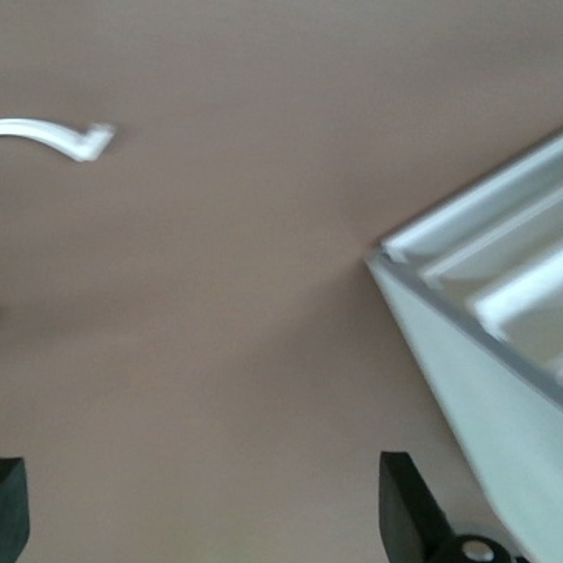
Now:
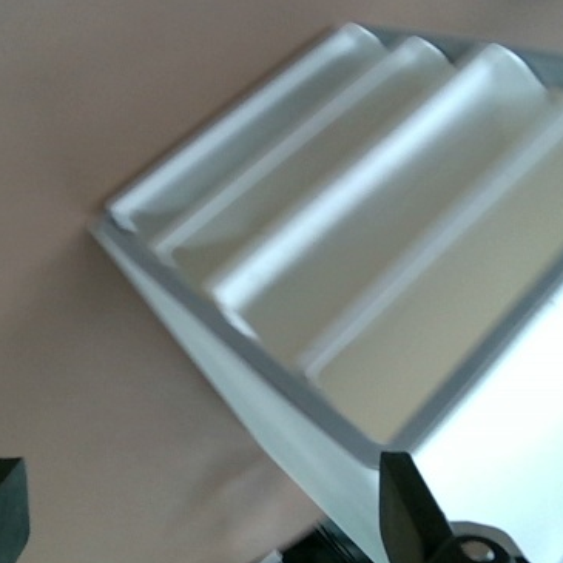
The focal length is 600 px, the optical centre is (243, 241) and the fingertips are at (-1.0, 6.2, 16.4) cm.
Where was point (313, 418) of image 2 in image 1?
out of view
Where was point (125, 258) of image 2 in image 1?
[394, 282]
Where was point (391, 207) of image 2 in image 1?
out of view
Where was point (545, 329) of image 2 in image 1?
out of view
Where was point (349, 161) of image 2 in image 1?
out of view
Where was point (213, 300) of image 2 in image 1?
[473, 312]
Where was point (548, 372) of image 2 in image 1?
out of view
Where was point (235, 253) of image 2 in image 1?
[494, 280]
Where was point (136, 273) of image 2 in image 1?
[400, 296]
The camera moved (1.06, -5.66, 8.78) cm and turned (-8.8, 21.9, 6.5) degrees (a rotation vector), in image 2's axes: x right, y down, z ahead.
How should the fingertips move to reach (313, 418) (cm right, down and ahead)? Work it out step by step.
Same point in image 1: out of view, so can't triangulate
Depth ~ 25.6 cm
Right of the camera = (x - centre x) * depth / focal length = (313 - 243) * 25.6 / 600 = 3.0 cm
Down from the camera = (y - centre y) * depth / focal length = (418 - 241) * 25.6 / 600 = 7.6 cm
Offset = (right, down, depth) - fingertips = (3.0, 7.6, 25.6) - (-1.0, 6.2, 16.4) = (4.0, 1.4, 9.2) cm
Would the fingertips close on that exact spot? no
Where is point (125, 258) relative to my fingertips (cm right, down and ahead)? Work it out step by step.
Same point in image 1: (394, 282)
Lens distortion: small
Corrected for the turn = (394, 282) rotated by (8.8, -21.9, -6.5) degrees = (160, 185)
Shift in y = 185 - 258 = -73 px
Pixels from centre = 185 - 241 = -56 px
Depth = (focal length * move down - pixels from centre * move ahead) / shift = (600 * (-5.66) - (-56) * 8.78) / (-73) = (-3396 - (-491.68)) / (-73) = -2904.32 / (-73) = 39.8 cm
Right of the camera = (x - centre x) * depth / focal length = (125 - 243) * 39.8 / 600 = -7.8 cm
Down from the camera = (y - centre y) * depth / focal length = (258 - 241) * 39.8 / 600 = 1.1 cm
Offset = (right, down, depth) - fingertips = (-7.8, 1.1, 39.8) - (-1.0, 6.2, 16.4) = (-6.8, -5.1, 23.4) cm
Would the fingertips close on that exact spot? no
